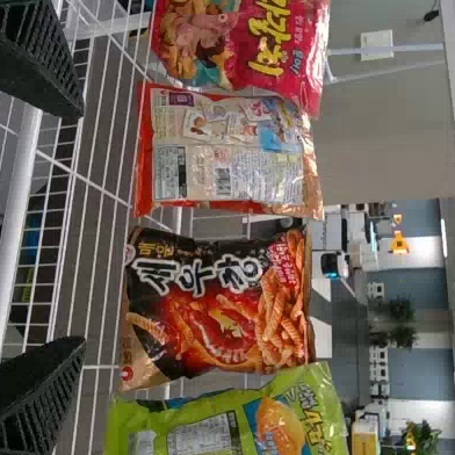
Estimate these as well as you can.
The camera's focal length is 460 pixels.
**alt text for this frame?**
Korean snack bags on a white wire rack, seen sideways from a gripper camera.

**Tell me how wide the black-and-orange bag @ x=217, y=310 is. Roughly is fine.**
13 cm

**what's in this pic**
Four colorful snack bags are lined up on a white wire rack, with black gripper fingers at the left edge and an indoor room with plants in the background.

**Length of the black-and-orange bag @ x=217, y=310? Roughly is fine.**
19 cm

